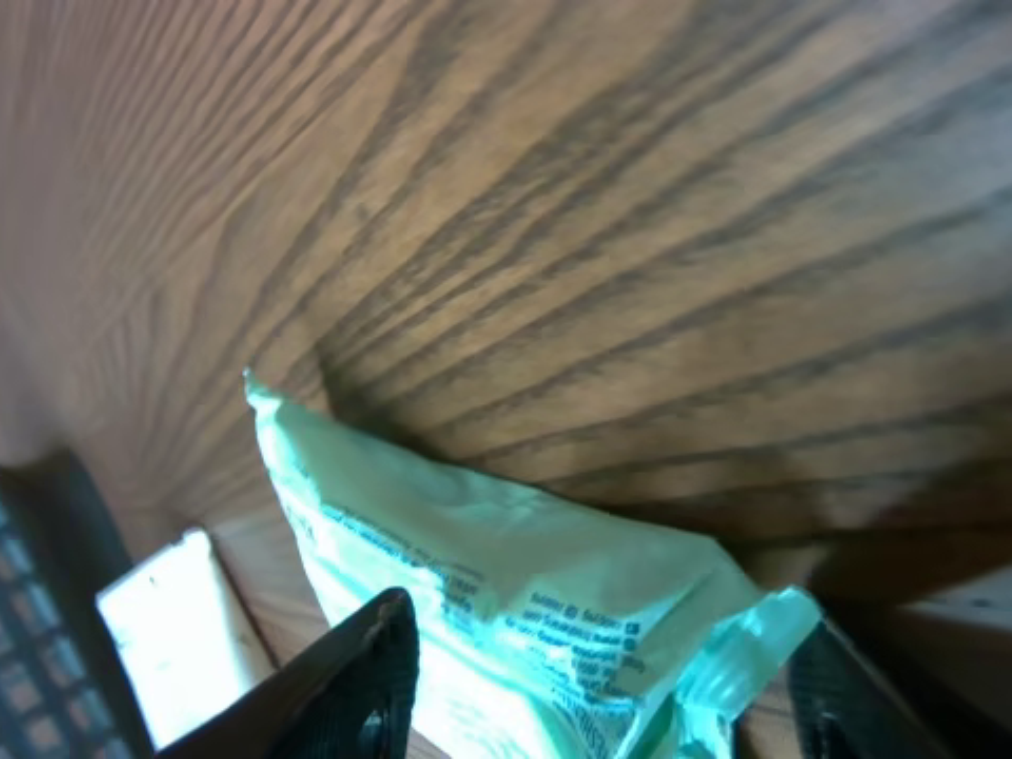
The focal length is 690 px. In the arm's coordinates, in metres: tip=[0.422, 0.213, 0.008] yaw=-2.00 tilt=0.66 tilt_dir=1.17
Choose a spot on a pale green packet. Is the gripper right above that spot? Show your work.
Pale green packet: at (606, 639)
Going straight down, the gripper lands at: (601, 627)
Offset right in the picture ~ 0.000 m
Offset up in the picture ~ -0.001 m
Picture right, in the arm's axes = (cos(yaw), sin(yaw)) = (cos(-2.00), sin(-2.00)) = (-0.416, -0.909)
Picture up, in the arm's axes = (-sin(yaw), cos(yaw)) = (0.909, -0.416)
Move = offset right * picture right + offset up * picture up = 0.000 * (-0.416, -0.909) + (-0.001) * (0.909, -0.416) = (-0.001, 0.000) m
Target = tip + move = (0.422, 0.213) + (-0.001, 0.000) = (0.421, 0.213) m
Distance to move = sqrt((-0.001)**2 + 0.000**2) = 0.001 m
Lined up (within 0.02 m)? 0.001 < 0.02, so yes
